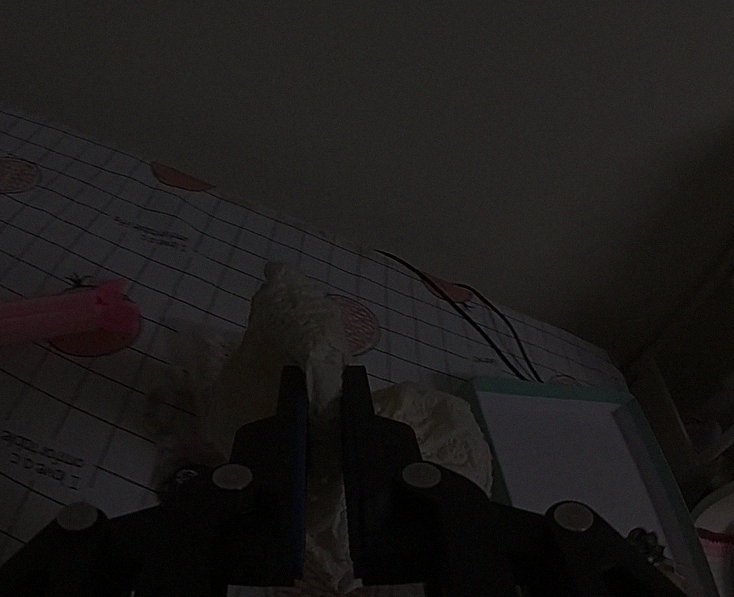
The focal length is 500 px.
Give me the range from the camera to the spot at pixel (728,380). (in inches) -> 27.2
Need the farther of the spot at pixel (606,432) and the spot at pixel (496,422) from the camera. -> spot at pixel (606,432)
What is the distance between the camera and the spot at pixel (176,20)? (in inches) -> 15.3
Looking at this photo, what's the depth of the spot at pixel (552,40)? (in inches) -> 15.9
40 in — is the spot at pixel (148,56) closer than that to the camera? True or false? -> True
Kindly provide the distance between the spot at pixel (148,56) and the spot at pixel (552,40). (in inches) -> 15.6
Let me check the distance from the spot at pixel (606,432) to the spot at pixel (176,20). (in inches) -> 22.9
